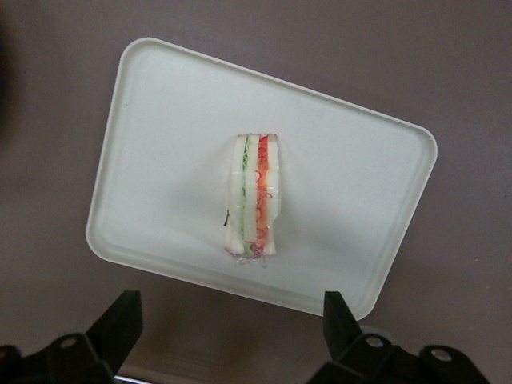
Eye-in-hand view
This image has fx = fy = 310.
The distance between the lens and the tray is 36.7 centimeters.
From one end to the other, the tray is roughly 38.7 centimeters.
The tray at (160, 159) and the sandwich at (254, 196) are 13.3 centimeters apart.
The physical width of the tray comes out to 26.9 centimeters.
Looking through the camera, the sandwich is about 30.8 centimeters away.
